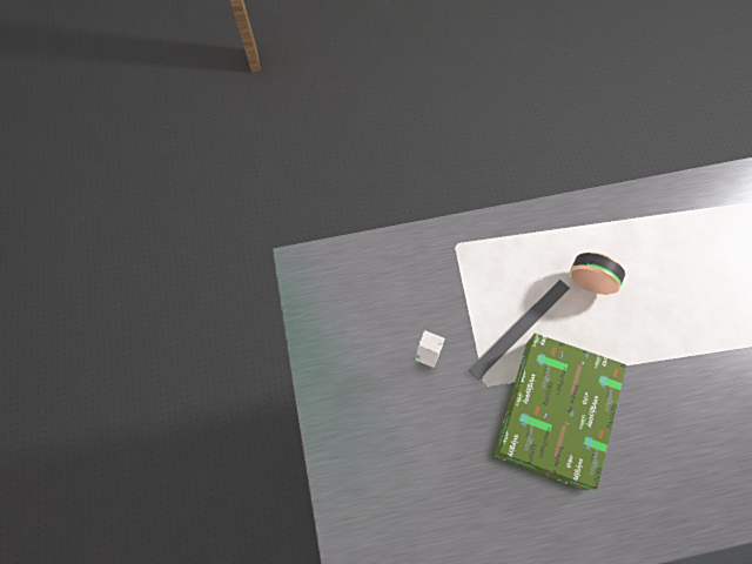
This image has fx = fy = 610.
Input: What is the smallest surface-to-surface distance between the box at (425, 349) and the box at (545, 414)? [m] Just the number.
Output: 0.132
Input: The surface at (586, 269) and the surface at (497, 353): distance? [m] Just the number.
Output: 0.200
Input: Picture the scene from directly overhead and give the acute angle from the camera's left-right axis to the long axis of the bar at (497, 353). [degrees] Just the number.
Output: 44
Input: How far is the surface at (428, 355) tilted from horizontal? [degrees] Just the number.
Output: 89
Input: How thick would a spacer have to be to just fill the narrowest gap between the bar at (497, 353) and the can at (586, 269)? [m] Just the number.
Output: 0.012
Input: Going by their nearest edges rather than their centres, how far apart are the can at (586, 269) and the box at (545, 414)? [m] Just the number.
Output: 0.121
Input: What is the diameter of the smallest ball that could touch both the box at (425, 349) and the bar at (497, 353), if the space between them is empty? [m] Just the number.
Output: 0.054
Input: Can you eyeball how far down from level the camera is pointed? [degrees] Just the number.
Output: 69
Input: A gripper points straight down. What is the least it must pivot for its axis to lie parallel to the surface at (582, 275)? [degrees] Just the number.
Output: 0
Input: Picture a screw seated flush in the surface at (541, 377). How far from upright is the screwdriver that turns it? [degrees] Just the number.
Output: 0
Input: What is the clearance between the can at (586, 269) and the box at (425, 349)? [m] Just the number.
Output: 0.259
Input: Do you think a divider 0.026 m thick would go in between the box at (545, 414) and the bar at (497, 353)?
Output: no
